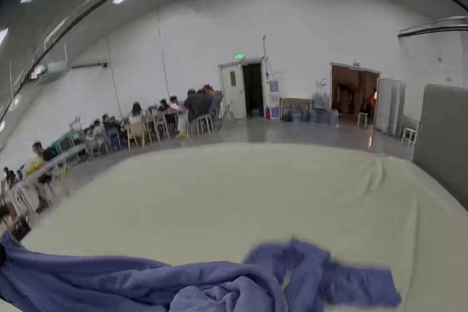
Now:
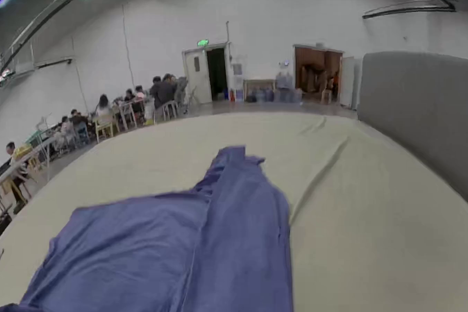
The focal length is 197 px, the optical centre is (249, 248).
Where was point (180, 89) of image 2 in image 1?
[215, 104]
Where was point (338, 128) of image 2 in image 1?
[401, 179]
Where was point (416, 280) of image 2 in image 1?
out of view
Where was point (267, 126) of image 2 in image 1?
[319, 171]
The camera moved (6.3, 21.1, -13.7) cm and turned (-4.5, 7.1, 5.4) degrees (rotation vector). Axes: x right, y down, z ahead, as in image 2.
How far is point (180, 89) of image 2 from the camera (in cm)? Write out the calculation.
In image 1: (215, 104)
Lens distortion: too large to triangulate
Depth: about 371.8 cm
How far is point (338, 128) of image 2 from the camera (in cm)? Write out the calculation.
In image 1: (401, 179)
Lens distortion: too large to triangulate
Depth: about 79.6 cm
